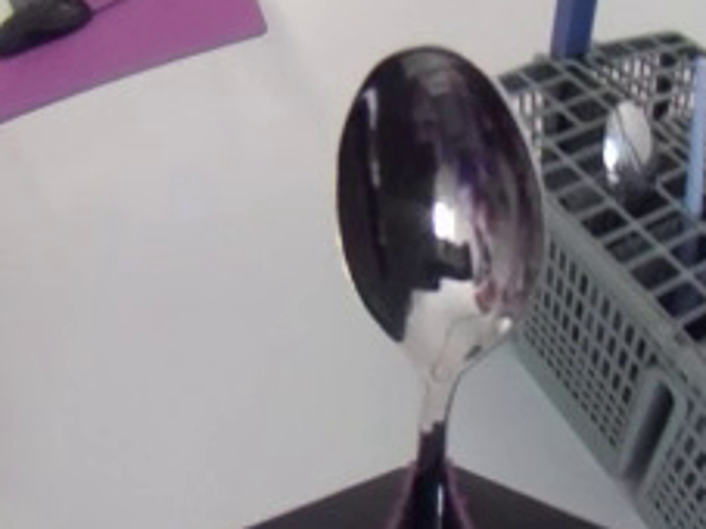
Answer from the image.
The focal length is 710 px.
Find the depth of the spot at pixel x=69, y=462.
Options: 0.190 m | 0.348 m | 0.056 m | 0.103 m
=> 0.348 m
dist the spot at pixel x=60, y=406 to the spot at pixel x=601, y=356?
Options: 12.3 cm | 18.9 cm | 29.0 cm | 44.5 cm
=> 29.0 cm
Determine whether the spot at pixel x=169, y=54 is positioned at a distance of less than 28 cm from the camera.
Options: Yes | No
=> No
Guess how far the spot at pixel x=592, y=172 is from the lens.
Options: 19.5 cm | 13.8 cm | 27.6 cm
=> 27.6 cm
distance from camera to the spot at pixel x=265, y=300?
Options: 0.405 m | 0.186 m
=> 0.405 m
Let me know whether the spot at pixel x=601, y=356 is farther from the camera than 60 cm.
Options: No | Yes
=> No
